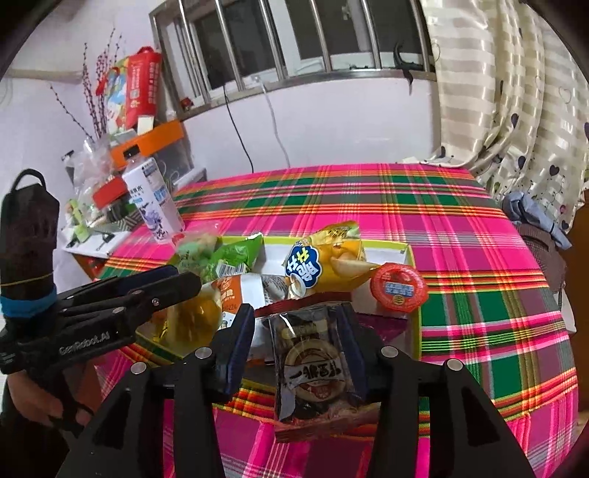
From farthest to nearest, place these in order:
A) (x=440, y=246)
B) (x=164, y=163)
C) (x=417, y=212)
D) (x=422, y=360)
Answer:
(x=164, y=163) > (x=417, y=212) > (x=440, y=246) > (x=422, y=360)

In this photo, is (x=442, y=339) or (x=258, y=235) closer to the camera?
(x=442, y=339)

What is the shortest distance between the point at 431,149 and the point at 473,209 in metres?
0.367

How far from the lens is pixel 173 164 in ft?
2.250

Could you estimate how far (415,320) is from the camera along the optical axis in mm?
146

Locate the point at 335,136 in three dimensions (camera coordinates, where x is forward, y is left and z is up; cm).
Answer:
(60.2, -12.3, 33.6)

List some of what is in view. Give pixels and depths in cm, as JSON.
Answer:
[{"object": "white bottle", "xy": [155, 199], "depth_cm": 31.5}, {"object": "dark cookie packet", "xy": [313, 364], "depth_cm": 10.6}, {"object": "red jelly cup", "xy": [399, 291], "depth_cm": 15.5}, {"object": "yellow chip bag", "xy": [324, 257], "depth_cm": 16.5}, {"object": "shelf", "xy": [155, 142], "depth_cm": 56.6}]

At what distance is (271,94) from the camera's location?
557 mm

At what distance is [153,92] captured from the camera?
20.50 inches

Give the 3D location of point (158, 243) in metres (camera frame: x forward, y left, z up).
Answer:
(0.368, 0.253, 0.012)

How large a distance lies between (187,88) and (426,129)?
83.7cm

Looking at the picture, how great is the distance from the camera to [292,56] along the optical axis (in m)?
0.511

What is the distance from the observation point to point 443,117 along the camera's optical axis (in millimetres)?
373

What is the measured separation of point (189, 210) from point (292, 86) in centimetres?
45.3

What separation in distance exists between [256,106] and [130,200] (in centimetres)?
47.5

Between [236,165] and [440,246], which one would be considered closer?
[440,246]

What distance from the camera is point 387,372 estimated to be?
0.068 m

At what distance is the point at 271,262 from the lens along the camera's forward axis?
265mm
